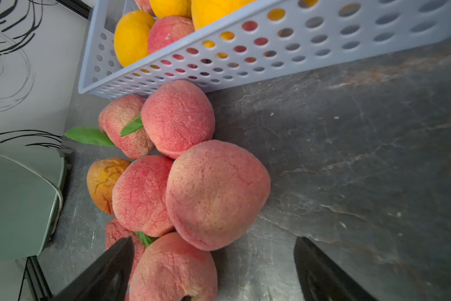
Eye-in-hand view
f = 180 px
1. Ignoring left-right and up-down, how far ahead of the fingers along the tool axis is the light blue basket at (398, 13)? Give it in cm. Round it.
It's 5 cm.
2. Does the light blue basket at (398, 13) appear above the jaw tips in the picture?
Yes.
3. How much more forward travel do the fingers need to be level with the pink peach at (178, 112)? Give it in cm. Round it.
I'd say 7 cm.
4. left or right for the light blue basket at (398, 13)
From what I can see, right.
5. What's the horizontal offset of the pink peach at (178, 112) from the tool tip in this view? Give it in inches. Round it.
1 in left.
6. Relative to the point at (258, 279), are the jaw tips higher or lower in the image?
In the image, the jaw tips appear higher than the point at (258, 279).
